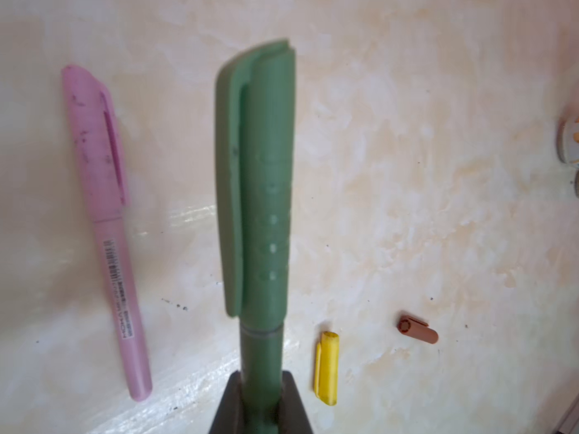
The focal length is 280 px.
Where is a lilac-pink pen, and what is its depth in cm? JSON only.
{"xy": [89, 103], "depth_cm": 11.2}
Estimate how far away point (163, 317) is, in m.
0.14
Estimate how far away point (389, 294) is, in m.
0.22
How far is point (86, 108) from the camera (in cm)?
11.1
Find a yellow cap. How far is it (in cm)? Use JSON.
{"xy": [327, 357], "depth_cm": 18.0}
